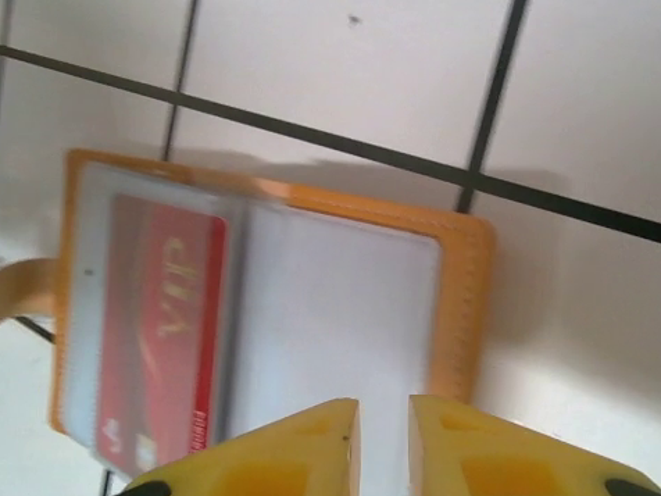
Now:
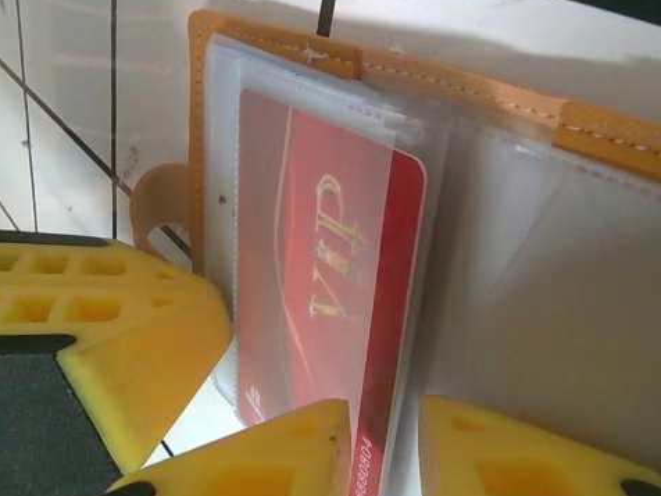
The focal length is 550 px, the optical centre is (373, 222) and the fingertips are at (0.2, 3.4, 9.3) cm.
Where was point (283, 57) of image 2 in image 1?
[140, 173]
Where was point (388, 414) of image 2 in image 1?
[210, 385]
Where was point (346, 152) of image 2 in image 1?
[184, 222]
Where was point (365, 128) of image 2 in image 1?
[196, 206]
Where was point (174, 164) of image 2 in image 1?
[38, 259]
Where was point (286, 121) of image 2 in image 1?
[144, 210]
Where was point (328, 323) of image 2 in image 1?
[173, 337]
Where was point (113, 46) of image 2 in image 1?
out of view
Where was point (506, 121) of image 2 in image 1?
[265, 196]
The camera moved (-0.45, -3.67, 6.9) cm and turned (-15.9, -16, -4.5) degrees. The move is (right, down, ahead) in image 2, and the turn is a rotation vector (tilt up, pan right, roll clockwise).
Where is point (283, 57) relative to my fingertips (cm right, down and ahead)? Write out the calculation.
Same point in image 1: (140, 173)
Lens distortion: small
Without the rotation = (140, 173) rotated by (15.9, 16, 4.5) degrees = (308, 8)
Shift in y = 8 - 57 = -49 px
Pixels from centre = 8 - 222 = -214 px
Depth = (focal length × move down - pixels from centre × move ahead) / shift = (550 × (-3.67) - (-214) × 6.9) / (-49) = (-2018.5 - (-1476.6)) / (-49) = -541.9 / (-49) = 11.1 cm
Right of the camera = (x - centre x) × depth / focal length = (283 - 373) × 11.1 / 550 = -1.8 cm
Down from the camera = (y - centre y) × depth / focal length = (57 - 222) × 11.1 / 550 = -3.3 cm
From the fingertips = (right, down, depth) - fingertips = (-1.8, -3.3, 11.1) - (0.2, 3.4, 9.3) = (-2.0, -6.7, 1.8) cm
Between the fingers? no
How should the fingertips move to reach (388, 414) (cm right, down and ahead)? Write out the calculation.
Same point in image 1: (210, 385)
Lens distortion: small
Without the rotation = (210, 385) rotated by (15.9, 16, 4.5) degrees = (366, 217)
Shift in y = 217 - 414 = -197 px
Pixels from centre = 217 - 222 = -5 px
Depth = (focal length × move down - pixels from centre × move ahead) / shift = (550 × (-3.67) - (-5) × 6.9) / (-197) = (-2018.5 - (-34.5)) / (-197) = -1984 / (-197) = 10.1 cm
Right of the camera = (x - centre x) × depth / focal length = (388 - 373) × 10.1 / 550 = 0.3 cm
Down from the camera = (y - centre y) × depth / focal length = (414 - 222) × 10.1 / 550 = 3.5 cm
From the fingertips = (right, down, depth) - fingertips = (0.3, 3.5, 10.1) - (0.2, 3.4, 9.3) = (0.1, 0.1, 0.8) cm
Between the fingers? maybe
